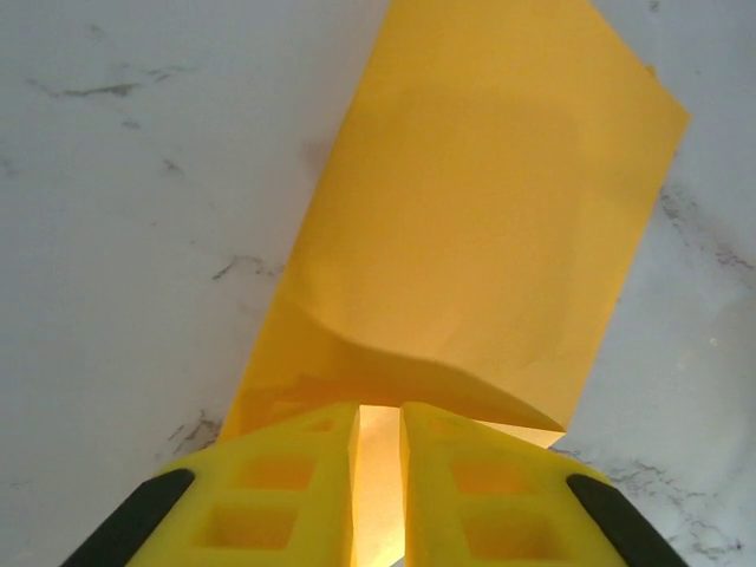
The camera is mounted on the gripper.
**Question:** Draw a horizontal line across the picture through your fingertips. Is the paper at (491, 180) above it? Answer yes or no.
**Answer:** Yes

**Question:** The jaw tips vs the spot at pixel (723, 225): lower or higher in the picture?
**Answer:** Lower

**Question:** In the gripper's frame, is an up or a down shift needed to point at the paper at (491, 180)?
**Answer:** Up

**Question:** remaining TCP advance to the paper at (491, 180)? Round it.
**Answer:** Approx. 0.04 m

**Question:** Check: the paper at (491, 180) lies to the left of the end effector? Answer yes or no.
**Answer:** No

